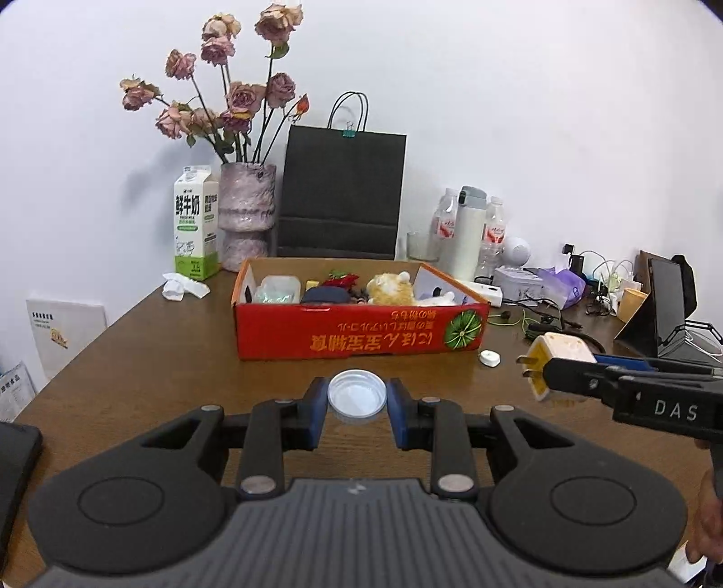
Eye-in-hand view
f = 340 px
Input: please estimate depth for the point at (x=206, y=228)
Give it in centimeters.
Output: 61.4
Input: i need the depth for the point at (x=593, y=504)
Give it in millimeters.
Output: 44
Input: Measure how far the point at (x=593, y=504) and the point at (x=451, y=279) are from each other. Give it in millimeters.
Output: 500
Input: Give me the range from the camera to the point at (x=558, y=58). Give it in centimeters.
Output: 66.6
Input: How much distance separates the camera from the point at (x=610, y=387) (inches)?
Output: 4.9
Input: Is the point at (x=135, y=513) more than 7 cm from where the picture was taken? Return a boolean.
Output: False
